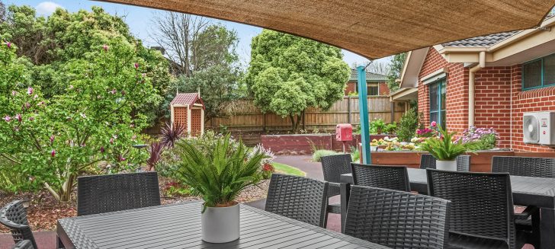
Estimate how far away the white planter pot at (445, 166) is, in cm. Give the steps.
Endpoints: (435, 165), (457, 165)
Physical size ≈ 17.6 cm
Size in the image = 457 − 435 = 22 px
Focal length ≈ 390 px
Distance from the camera = focal length × physical size ÷ size in the image = 390 × 17.6 ÷ 22 = 312.0 cm
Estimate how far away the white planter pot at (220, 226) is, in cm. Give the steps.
Endpoints: (220, 206), (220, 243)
Physical size ≈ 15.4 cm
Size in the image = 243 − 206 = 37 px
Distance from the camera = focal length × physical size ÷ size in the image = 390 × 15.4 ÷ 37 = 162.3 cm
